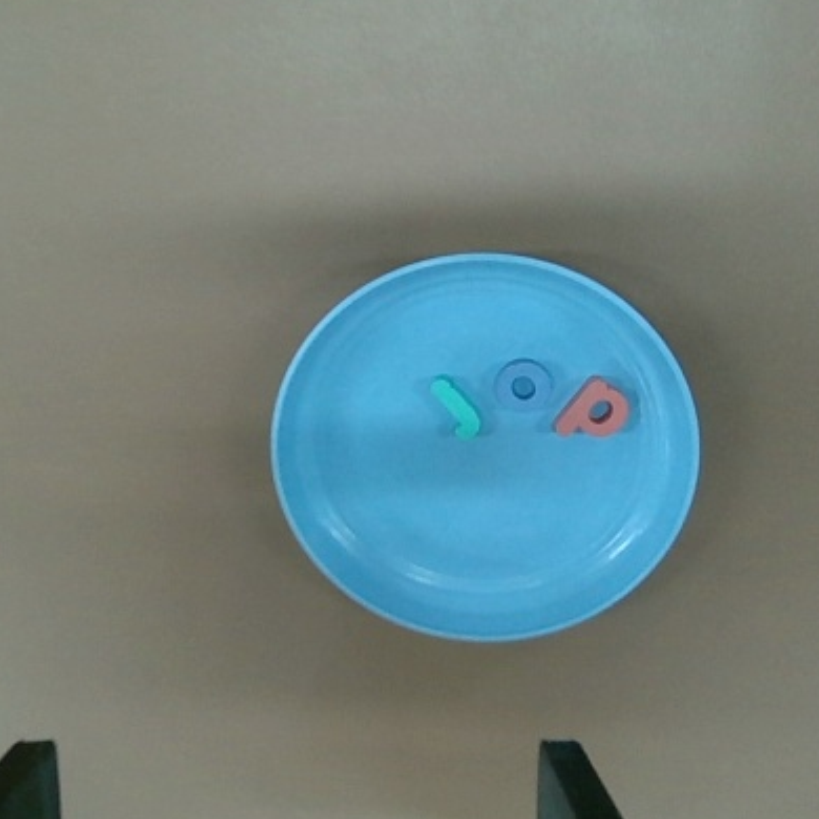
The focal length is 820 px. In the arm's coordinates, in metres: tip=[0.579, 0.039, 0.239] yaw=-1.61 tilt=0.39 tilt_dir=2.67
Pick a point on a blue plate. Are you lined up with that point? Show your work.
Blue plate: pixel (488, 439)
Going straight down, the gripper lands at: (414, 364)
Offset right in the picture ≈ 0.035 m
Offset up in the picture ≈ -0.036 m
Picture right, in the arm's axes = (cos(yaw), sin(yaw)) = (cos(-1.61), sin(-1.61)) = (-0.039, -0.999)
Picture up, in the arm's axes = (-sin(yaw), cos(yaw)) = (0.999, -0.039)
Move = offset right · picture right + offset up · picture up = 0.035 · (-0.039, -0.999) + (-0.036) · (0.999, -0.039) = (-0.037, -0.034) m
Target = tip + move = (0.579, 0.039) + (-0.037, -0.034) = (0.542, 0.005) m
Distance to move = √((-0.037)² + (-0.034)²) = 0.050 m
Lined up (within 0.02 m)? 0.050 ≥ 0.02, so no
